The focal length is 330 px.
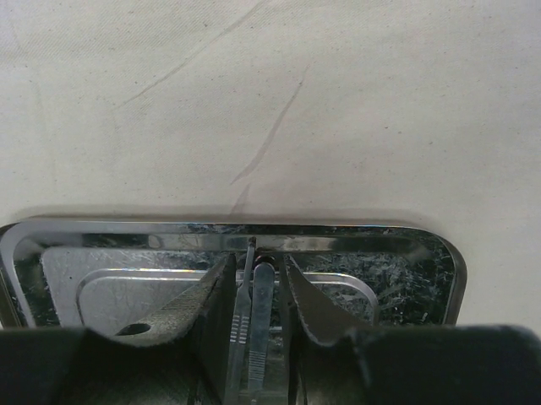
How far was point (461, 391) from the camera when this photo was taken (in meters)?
0.030

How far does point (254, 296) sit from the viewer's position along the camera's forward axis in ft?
0.578

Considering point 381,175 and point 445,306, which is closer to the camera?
point 381,175

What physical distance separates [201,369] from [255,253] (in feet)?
0.309

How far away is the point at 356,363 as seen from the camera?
3.6cm

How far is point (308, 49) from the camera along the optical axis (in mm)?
132

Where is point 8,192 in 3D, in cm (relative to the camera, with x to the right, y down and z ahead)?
(-13.3, -0.6, 16.2)

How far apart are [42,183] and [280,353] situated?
0.156m

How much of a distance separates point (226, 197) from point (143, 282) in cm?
7.0

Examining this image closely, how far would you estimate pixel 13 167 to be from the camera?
15.7 cm

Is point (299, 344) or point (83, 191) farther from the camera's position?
point (83, 191)

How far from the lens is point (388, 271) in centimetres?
16.9

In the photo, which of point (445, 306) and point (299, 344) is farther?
point (445, 306)

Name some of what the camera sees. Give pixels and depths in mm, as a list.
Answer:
- steel tray [338, 229]: 160 mm

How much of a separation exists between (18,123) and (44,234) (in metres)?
0.057

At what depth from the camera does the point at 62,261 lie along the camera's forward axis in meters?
0.176

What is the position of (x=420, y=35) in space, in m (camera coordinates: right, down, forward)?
(0.057, -0.067, 0.128)

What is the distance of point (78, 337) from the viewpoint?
34 millimetres
